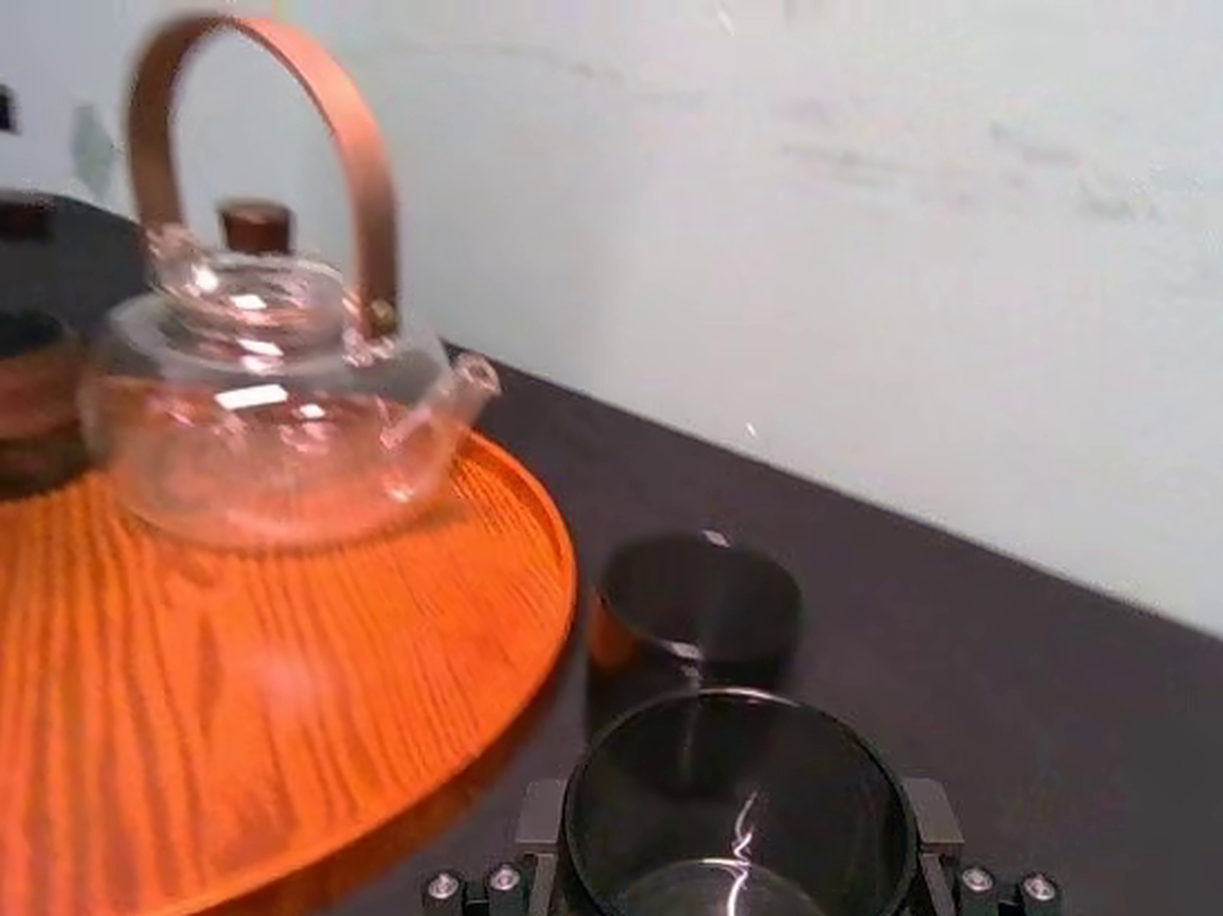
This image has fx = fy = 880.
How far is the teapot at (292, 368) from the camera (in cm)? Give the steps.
True size: about 17.4 cm
Edges: (262, 548), (343, 72)
Size in pixels = sqrt((343 - 262)^2 + (548 - 72)^2) = 483 px
Distance from the camera = focal length * true size / size in pixels = 880 * 17.4 / 483 = 31.7 cm
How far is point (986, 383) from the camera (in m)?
0.425
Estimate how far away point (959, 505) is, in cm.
45.6
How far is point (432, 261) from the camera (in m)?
0.582
